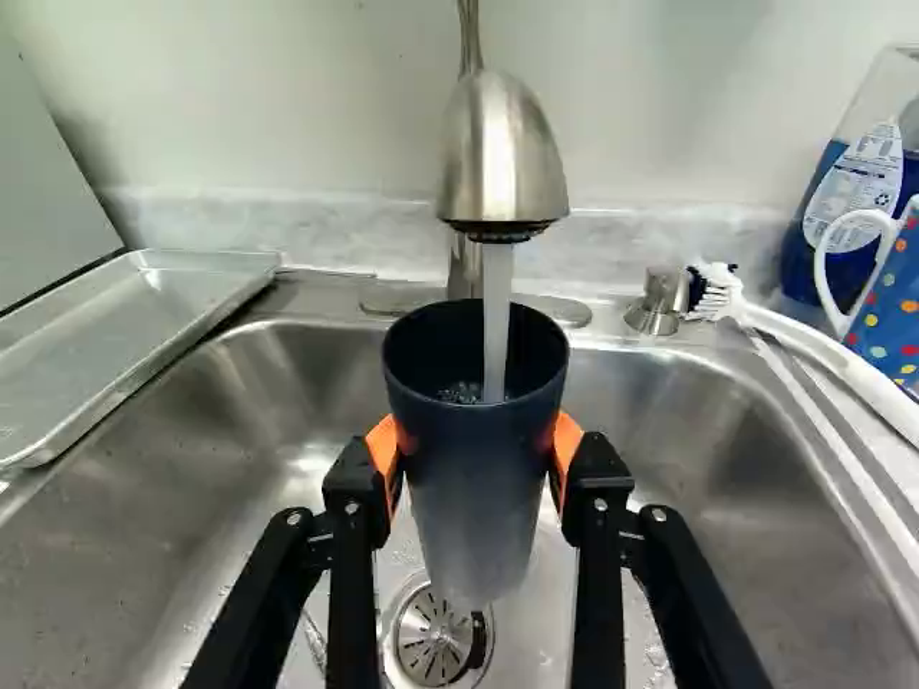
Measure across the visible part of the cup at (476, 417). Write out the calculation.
Physical size ≈ 16.3 cm
Edge pixels: (476, 300), (476, 607)
Size in the image = 607 − 300 = 307 px
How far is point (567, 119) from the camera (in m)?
0.356
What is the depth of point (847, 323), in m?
0.295
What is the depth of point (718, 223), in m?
0.374
